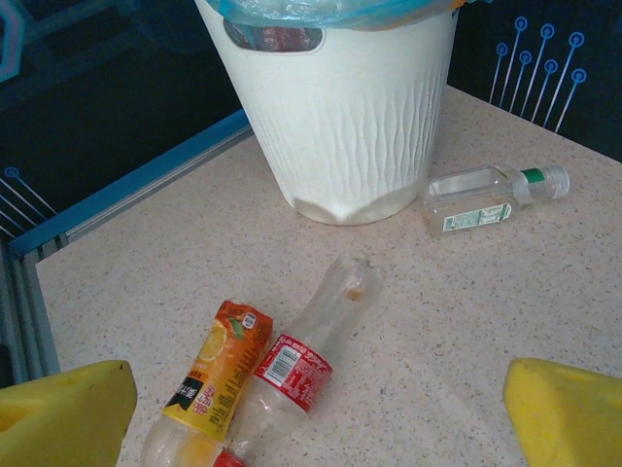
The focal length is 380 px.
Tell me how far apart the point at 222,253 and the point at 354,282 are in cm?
18.7

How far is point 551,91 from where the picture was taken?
19.84 inches

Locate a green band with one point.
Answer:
[533,176]

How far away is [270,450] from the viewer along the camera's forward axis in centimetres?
35.4

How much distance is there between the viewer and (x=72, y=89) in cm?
55.1

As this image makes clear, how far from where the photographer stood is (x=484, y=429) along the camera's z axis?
0.333 m

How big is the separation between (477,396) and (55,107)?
0.660 meters

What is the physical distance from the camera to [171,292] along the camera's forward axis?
48.6 cm

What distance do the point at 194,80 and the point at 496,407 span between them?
2.094 feet

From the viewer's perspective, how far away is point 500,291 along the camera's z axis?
0.406 m

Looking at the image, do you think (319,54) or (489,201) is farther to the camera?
(489,201)

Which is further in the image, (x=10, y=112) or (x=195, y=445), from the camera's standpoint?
(x=10, y=112)

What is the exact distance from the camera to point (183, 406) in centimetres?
33.2

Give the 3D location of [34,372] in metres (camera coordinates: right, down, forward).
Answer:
(-0.342, 0.165, 0.462)

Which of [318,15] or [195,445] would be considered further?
[195,445]

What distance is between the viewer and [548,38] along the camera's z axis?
18.52 inches

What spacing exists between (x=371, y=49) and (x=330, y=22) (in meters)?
0.045

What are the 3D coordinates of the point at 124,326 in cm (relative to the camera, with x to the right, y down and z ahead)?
(-23.2, 11.0, 46.7)

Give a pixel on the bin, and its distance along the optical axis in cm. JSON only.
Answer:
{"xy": [360, 116], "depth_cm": 35.0}
